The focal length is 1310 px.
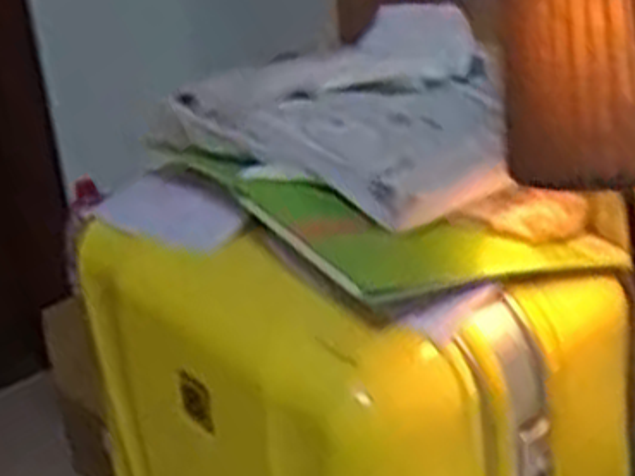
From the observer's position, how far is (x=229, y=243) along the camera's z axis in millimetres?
1020

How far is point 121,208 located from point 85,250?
0.160 feet

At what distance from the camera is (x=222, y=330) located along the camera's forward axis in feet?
3.40

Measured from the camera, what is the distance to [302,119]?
997mm

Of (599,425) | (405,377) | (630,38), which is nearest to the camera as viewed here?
(630,38)

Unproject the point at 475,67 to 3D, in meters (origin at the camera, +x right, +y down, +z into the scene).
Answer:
(0.125, -0.135, 1.038)

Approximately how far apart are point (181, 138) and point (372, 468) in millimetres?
320

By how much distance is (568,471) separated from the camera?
1.00 meters

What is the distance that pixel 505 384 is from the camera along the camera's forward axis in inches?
34.26

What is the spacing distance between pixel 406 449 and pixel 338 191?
0.19 metres

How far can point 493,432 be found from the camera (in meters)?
0.87

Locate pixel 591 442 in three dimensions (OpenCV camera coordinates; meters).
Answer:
(0.202, 0.151, 0.987)

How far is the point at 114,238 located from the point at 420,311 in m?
0.29

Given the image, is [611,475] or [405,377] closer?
[405,377]

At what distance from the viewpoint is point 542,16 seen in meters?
0.76

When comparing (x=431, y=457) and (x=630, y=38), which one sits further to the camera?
(x=431, y=457)

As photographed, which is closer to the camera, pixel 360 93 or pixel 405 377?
pixel 405 377

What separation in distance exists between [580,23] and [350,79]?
0.974 ft

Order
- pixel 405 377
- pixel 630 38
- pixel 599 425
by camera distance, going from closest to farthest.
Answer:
1. pixel 630 38
2. pixel 405 377
3. pixel 599 425

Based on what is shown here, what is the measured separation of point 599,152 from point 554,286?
0.539 feet

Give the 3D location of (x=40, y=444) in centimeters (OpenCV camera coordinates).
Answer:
(-36.4, 27.2, 171.2)

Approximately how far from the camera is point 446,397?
0.85 meters

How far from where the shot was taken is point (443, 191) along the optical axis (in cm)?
92.1
